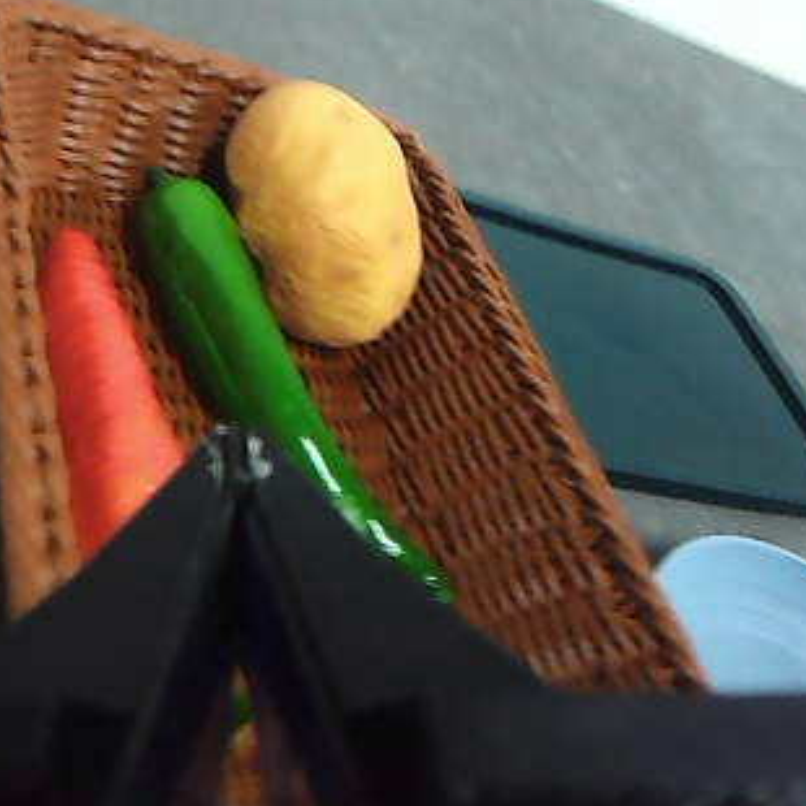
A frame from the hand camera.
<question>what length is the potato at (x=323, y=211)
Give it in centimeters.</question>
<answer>Maybe 9.2 centimeters.</answer>
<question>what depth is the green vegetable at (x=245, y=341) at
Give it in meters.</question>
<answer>Around 0.355 meters.</answer>
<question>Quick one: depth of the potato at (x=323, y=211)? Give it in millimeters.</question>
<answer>The camera is 378 millimeters from the potato at (x=323, y=211).</answer>
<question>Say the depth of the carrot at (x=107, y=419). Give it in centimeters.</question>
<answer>About 29.6 centimeters from the camera.</answer>
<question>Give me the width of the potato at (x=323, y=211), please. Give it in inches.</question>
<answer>It measures about 2.4 inches.</answer>
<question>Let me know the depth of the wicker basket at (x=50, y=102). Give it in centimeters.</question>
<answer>That's 39.7 centimeters.</answer>
